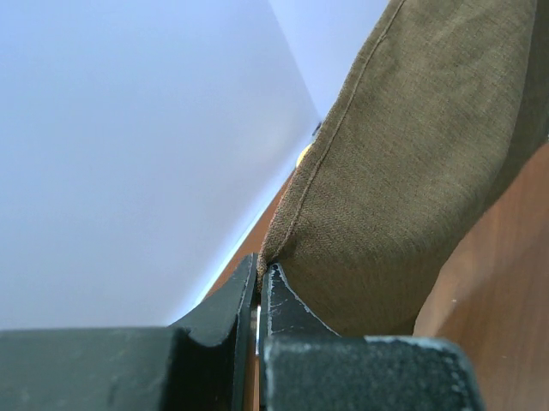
Measure how far the spot at (146,300) and the spot at (501,211) are from each other. [millimetres] Digits only.
798
Find the depth of the spot at (501,211). [millimetres] Digits only.
674
Let me check the distance from the spot at (119,294) to the spot at (114,174). [millimetres] Digits only.
264
So how far away from us is the spot at (119,294) in this picture (millimetres)? Digits only.
724
Estimate the distance between the camera and the spot at (146,300). [millimetres] Digits only.
776
For this image, determine the depth of the spot at (149,170). [millimetres] Digits only.
726
